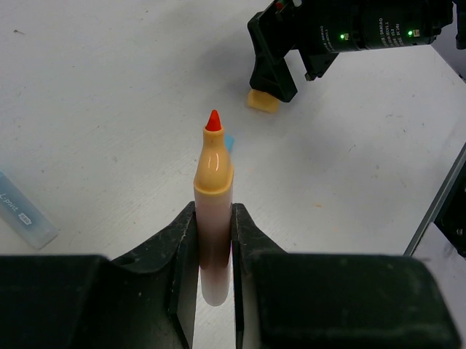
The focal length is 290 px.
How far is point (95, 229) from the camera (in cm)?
28.6
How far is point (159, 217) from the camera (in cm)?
30.9
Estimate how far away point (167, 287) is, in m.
0.068
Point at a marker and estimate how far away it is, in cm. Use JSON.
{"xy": [214, 174], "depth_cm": 10.2}
